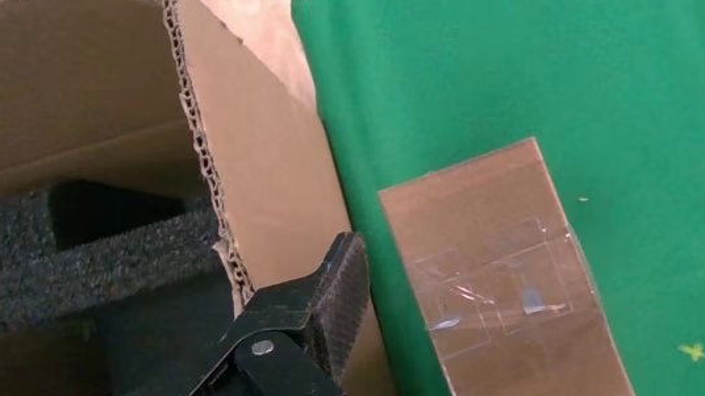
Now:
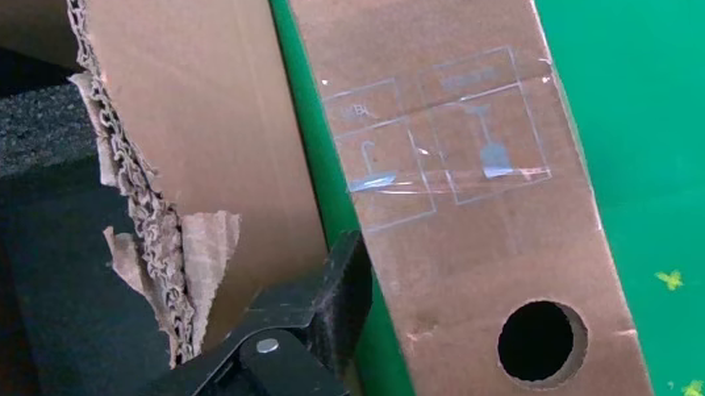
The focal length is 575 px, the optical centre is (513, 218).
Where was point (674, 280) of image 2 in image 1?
[696, 352]
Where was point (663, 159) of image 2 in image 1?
[679, 241]
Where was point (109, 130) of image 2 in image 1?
[235, 284]
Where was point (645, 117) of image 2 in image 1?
[659, 204]
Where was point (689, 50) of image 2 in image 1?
[694, 142]
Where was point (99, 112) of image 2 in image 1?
[228, 271]
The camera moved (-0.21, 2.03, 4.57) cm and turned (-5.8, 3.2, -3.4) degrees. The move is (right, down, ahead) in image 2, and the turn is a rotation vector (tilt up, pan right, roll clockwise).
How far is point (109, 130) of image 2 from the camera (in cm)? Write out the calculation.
In image 1: (235, 284)
Lens distortion: small
With the camera's turn undone = (235, 284) rotated by (5.8, -3.2, 3.4) degrees = (194, 209)
Disparity in x = 194 − 109 = 85 px
Pixels from centre = 194 − 513 = -319 px
Depth = (focal length × move right − pixels from centre × move ahead) ÷ disparity = (575 × (-0.21) − (-319) × 4.57) ÷ 85 = (-120.75 − (-1457.83)) ÷ 85 = 1337.08 ÷ 85 = 15.7 cm
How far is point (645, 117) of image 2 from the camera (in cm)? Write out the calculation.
In image 1: (659, 204)
Lens distortion: small
With the camera's turn undone = (659, 204) rotated by (5.8, -3.2, 3.4) degrees = (628, 154)
Disparity in y = 154 − 117 = 37 px
Pixels from centre = 154 − 218 = -64 px
Depth = (focal length × move down − pixels from centre × move ahead) ÷ disparity = (575 × 2.03 − (-64) × 4.57) ÷ 37 = (1167.25 − (-292.48)) ÷ 37 = 1459.73 ÷ 37 = 39.5 cm
